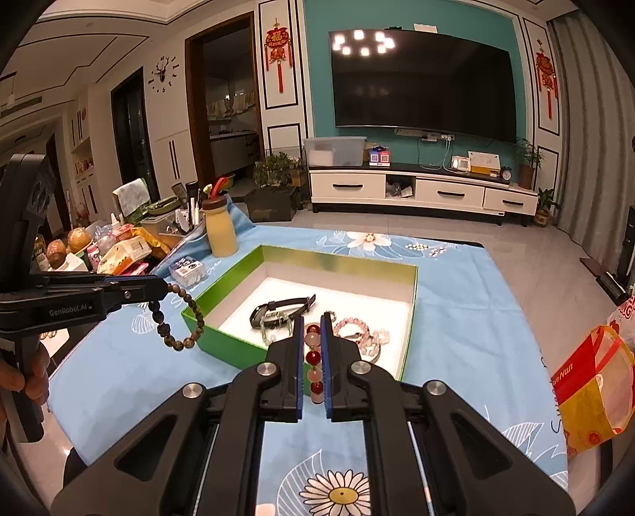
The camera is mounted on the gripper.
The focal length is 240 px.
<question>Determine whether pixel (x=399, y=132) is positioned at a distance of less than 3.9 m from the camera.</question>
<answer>yes</answer>
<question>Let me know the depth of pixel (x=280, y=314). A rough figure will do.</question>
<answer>Measured from the camera, pixel (x=280, y=314) is 0.3 m away.</answer>
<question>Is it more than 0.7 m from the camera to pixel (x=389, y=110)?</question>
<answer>yes</answer>
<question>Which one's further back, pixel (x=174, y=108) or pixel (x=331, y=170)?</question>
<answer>As for pixel (x=174, y=108) and pixel (x=331, y=170), the farther away is pixel (x=174, y=108).</answer>
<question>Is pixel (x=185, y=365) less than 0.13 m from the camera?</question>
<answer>no</answer>
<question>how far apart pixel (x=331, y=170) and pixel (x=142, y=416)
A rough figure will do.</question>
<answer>Taking depth into account, pixel (x=331, y=170) and pixel (x=142, y=416) are 1.9 m apart.</answer>
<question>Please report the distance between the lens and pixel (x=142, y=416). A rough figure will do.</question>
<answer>Seen from the camera, pixel (x=142, y=416) lies at a depth of 0.2 m.</answer>
